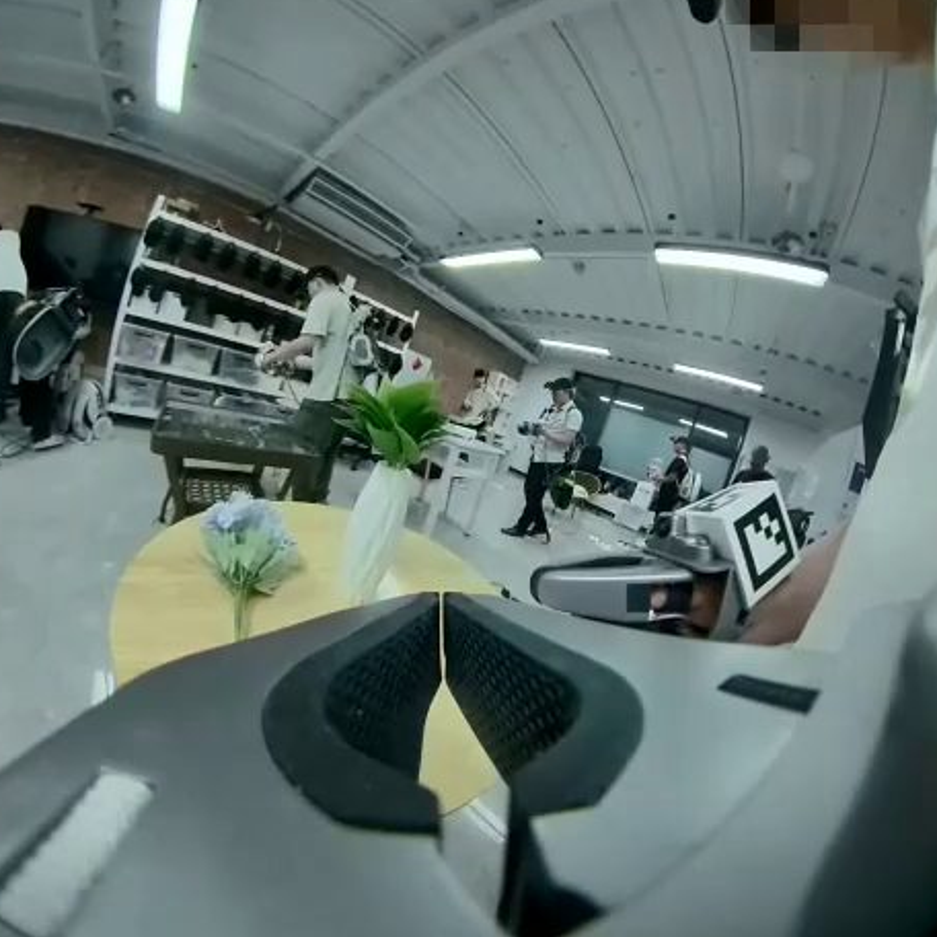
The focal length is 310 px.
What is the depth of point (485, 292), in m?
4.479
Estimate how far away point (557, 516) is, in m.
4.037
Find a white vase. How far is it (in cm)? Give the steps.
Pixel: (377, 520)
Edges: (347, 525), (398, 542)
Span in pixels = √((398 − 347)² + (542 − 525)²) = 54 px
True span ≈ 7.0 cm
Distance = focal length × true span / span in pixels = 310 × 7.0 / 54 = 40.2 cm
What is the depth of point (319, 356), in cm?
167.3
